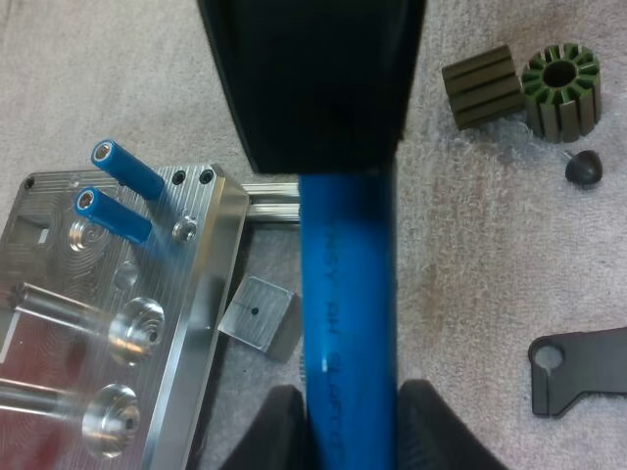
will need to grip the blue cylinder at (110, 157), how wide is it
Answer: Somewhere near 1.7 cm.
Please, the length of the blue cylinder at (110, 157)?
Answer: It's 4.8 cm long.
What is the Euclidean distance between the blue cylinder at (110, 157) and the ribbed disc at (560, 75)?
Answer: About 26.0 cm, straight-line.
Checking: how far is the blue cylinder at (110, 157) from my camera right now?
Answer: Approximately 35.3 cm.
